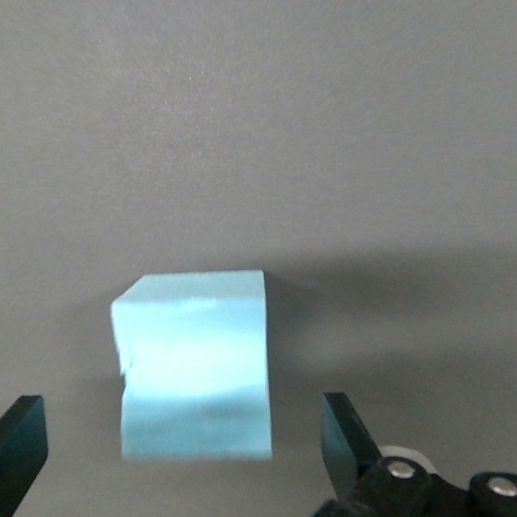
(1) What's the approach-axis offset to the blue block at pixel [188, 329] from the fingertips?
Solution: 0.4 in.
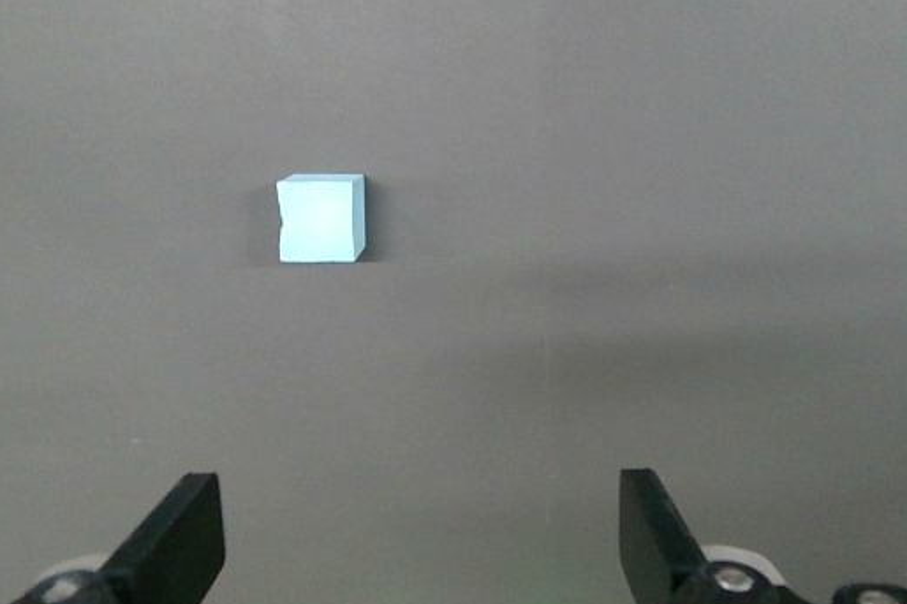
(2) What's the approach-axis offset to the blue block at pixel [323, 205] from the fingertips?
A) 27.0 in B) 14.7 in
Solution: B
